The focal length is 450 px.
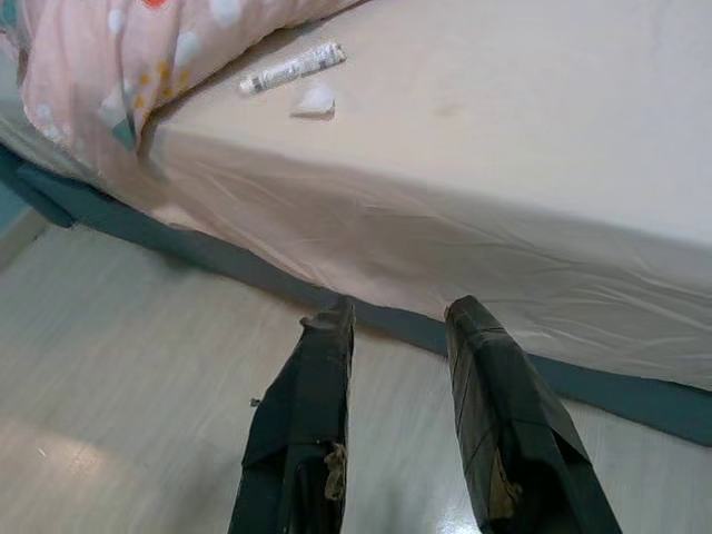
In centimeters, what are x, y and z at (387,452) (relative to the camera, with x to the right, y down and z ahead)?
(5.0, 30.6, 72.2)

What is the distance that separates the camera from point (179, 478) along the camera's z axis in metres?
0.794

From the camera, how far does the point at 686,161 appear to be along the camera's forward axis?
0.419 meters

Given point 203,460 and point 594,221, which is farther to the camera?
point 203,460

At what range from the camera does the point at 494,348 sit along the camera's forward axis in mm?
79

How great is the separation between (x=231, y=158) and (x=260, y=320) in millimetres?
430

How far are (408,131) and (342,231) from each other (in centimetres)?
14.7

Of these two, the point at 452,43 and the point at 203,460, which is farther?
the point at 203,460

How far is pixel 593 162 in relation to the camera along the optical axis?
1.440ft

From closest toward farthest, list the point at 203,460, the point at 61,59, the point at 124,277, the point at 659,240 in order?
the point at 659,240 < the point at 61,59 < the point at 203,460 < the point at 124,277

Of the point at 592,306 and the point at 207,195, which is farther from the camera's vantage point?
the point at 207,195

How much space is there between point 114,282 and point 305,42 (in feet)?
2.399

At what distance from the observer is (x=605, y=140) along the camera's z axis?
0.452m

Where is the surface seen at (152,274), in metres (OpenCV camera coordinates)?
(-0.468, 0.031, 1.039)

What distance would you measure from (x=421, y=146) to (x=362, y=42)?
22.4 cm

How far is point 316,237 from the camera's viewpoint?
0.606 m

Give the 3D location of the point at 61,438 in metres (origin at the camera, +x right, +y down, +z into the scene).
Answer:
(-0.567, 0.343, 0.864)

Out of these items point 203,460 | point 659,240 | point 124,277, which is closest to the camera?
point 659,240

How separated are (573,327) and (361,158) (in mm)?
302

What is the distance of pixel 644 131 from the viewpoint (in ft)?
1.474

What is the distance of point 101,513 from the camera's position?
2.600 feet

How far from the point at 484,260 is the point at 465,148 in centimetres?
12.2

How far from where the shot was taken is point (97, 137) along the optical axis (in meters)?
0.576
